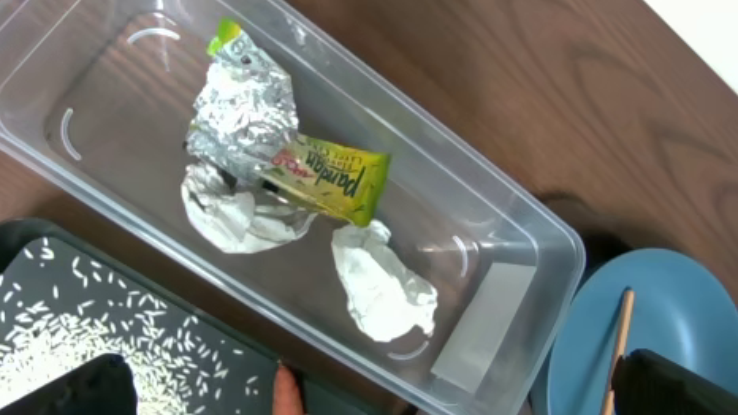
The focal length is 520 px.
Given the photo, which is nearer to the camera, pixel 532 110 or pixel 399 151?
pixel 399 151

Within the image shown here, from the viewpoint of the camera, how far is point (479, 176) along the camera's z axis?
308 mm

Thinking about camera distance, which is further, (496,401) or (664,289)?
(664,289)

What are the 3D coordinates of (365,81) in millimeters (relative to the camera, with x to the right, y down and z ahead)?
(-2, -69, 279)

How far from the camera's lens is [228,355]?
1.077ft

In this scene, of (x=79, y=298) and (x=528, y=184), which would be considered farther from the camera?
(x=528, y=184)

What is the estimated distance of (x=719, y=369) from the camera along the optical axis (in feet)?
1.386

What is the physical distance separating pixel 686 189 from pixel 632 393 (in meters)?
0.460

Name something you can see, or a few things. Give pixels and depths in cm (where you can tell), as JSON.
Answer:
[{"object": "tissue", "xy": [384, 284], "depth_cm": 32.9}, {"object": "clear tub", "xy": [49, 54]}, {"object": "yellow-green wrapper", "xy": [322, 176], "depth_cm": 31.9}]

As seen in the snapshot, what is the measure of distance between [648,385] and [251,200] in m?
0.245

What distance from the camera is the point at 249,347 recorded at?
0.333 meters

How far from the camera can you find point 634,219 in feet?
1.479

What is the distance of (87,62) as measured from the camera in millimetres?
313

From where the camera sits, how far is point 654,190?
1.513 feet

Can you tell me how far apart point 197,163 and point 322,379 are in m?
0.163

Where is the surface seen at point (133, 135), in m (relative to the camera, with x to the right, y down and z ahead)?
(-0.148, -0.045, 0.322)

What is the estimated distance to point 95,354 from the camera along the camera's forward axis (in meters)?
0.303

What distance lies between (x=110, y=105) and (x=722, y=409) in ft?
1.109
